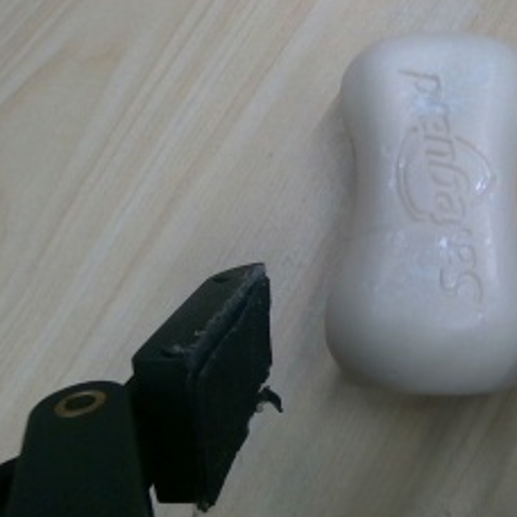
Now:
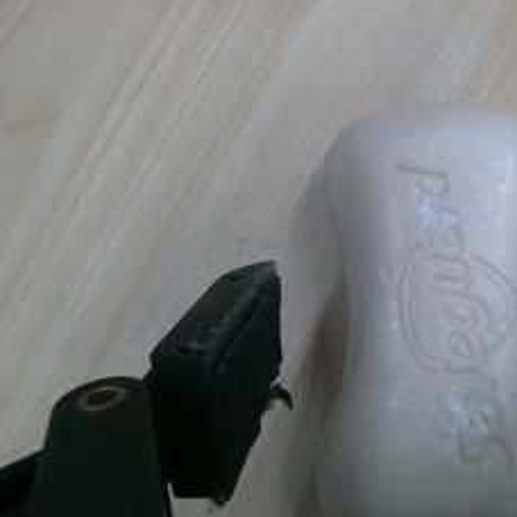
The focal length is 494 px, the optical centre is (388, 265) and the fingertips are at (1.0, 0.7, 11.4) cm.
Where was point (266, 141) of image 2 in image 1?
[294, 75]
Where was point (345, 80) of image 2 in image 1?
[363, 29]
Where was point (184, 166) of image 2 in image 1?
[225, 94]
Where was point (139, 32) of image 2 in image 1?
out of view
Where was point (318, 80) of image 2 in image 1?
[340, 28]
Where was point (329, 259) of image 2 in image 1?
[342, 169]
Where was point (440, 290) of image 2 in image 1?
[429, 162]
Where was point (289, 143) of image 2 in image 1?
[313, 78]
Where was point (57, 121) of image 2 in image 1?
[122, 57]
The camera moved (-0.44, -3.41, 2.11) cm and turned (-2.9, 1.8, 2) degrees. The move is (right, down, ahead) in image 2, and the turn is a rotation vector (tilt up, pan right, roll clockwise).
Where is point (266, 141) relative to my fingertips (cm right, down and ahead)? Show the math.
Same point in image 1: (294, 75)
Lens distortion: small
Corrected for the turn = (294, 75) rotated by (2.9, -1.8, -2) degrees = (268, 48)
Disparity in y = 48 - 141 = -93 px
Pixels from centre = 48 - 265 = -217 px
Depth = (focal length * move down - pixels from centre * move ahead) / disparity = (494 * (-3.41) - (-217) * 2.11) / (-93) = (-1684.54 - (-457.87)) / (-93) = -1226.67 / (-93) = 13.2 cm
Right of the camera = (x - centre x) * depth / focal length = (266 - 388) * 13.2 / 494 = -3.3 cm
Down from the camera = (y - centre y) * depth / focal length = (141 - 265) * 13.2 / 494 = -3.3 cm
From the fingertips = (right, down, depth) - fingertips = (-3.3, -3.3, 13.2) - (1.0, 0.7, 11.4) = (-4.3, -4.0, 1.8) cm
Between the fingers? no
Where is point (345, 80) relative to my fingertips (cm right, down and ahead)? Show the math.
Same point in image 1: (363, 29)
Lens distortion: small
Corrected for the turn = (363, 29) rotated by (2.9, -1.8, -2) degrees = (338, -2)
Disparity in y = -2 - 80 = -82 px
Pixels from centre = -2 - 265 = -267 px
Depth = (focal length * move down - pixels from centre * move ahead) / disparity = (494 * (-3.41) - (-267) * 2.11) / (-82) = (-1684.54 - (-563.37)) / (-82) = -1121.17 / (-82) = 13.7 cm
Right of the camera = (x - centre x) * depth / focal length = (345 - 388) * 13.7 / 494 = -1.2 cm
Down from the camera = (y - centre y) * depth / focal length = (80 - 265) * 13.7 / 494 = -5.1 cm
From the fingertips = (right, down, depth) - fingertips = (-1.2, -5.1, 13.7) - (1.0, 0.7, 11.4) = (-2.2, -5.8, 2.3) cm
Between the fingers? no
